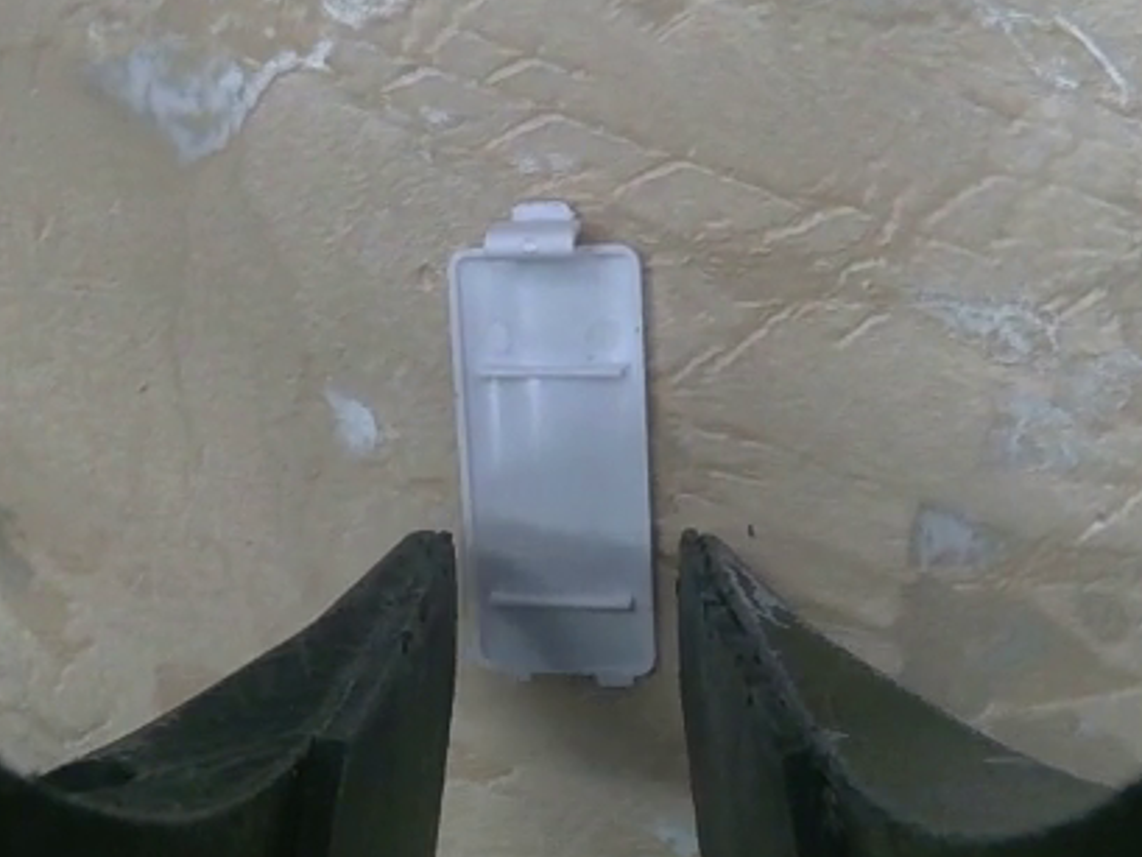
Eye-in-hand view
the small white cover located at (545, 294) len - 6 centimetres.
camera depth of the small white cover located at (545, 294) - 15 centimetres.
